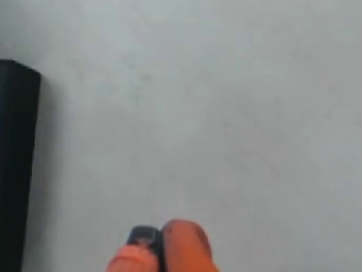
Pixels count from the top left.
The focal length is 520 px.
Q: Is the point at <125, 254> further back in the scene than the point at <77, 107>? Answer yes or no.
A: no
Q: Is the point at <37, 15> further back in the scene than the point at <351, 107>? Answer yes or no.
A: yes
Q: Would you say the point at <133, 174> sits under 89 mm away from the camera? Answer yes or no.
A: no
